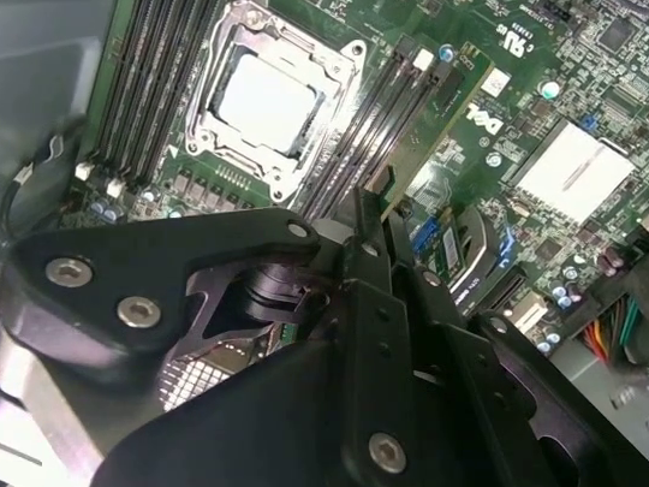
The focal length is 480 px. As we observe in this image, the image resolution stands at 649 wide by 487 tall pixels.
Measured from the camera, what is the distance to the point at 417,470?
0.07 meters

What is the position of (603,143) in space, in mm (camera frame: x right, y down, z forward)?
(143, -51, 237)

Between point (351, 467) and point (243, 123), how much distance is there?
22.6 centimetres

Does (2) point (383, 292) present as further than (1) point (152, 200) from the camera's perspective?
No

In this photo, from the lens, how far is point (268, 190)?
286 mm

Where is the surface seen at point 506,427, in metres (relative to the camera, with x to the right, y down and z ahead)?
(0.031, 0.031, 0.079)

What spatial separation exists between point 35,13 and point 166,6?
6.2cm

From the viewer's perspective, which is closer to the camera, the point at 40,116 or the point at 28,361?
the point at 28,361

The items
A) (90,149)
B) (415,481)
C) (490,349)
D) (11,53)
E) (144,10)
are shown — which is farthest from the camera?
(90,149)

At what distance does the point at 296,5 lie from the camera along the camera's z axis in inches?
9.16

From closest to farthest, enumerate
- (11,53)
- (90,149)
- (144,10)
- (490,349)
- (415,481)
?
(415,481), (490,349), (11,53), (144,10), (90,149)

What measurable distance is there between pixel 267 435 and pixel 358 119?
210mm

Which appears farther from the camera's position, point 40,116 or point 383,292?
point 40,116

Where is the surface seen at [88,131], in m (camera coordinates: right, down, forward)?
(-0.139, -0.066, 0.283)

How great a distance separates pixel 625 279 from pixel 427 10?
181 mm

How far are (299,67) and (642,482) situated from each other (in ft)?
0.71

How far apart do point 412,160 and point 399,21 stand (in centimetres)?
10.3

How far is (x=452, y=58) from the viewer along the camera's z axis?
0.23 m

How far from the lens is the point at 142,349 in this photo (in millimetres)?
70

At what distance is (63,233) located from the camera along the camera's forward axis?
3.17 inches

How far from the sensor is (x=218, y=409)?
69 millimetres

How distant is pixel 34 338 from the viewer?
70 mm

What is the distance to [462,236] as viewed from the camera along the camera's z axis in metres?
0.24
